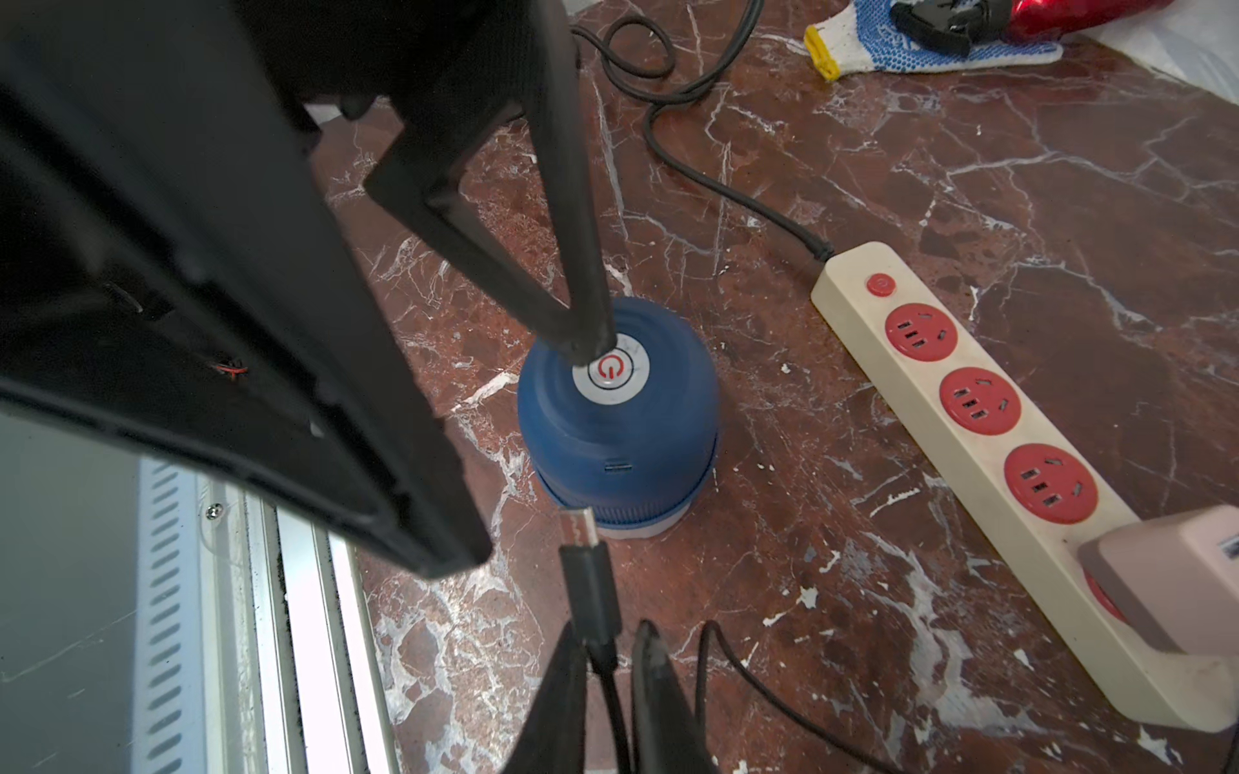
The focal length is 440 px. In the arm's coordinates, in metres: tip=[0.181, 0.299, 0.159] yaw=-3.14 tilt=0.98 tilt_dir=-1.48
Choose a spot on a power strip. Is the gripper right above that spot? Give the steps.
Power strip: pixel (1039, 501)
Where the gripper would land: (608, 639)
Error right in the image: about 0.190 m
Error up in the image: about 0.057 m
Image right, in the arm's axes = (cos(yaw), sin(yaw)) = (cos(-3.14), sin(-3.14)) = (-1.000, -0.002)
Image up, in the arm's axes = (-sin(yaw), cos(yaw)) = (0.002, -1.000)
Move = error right * image right + error up * image up = 0.190 * (-1.000, -0.002) + 0.057 * (0.002, -1.000) = (-0.190, -0.057) m
Target = tip + move = (0.181, 0.299) + (-0.190, -0.057) = (-0.009, 0.242) m
Distance to move = sqrt((-0.190)^2 + (-0.057)^2) = 0.198 m
Lined up (within 0.02 m)? 0.198 >= 0.02, so no
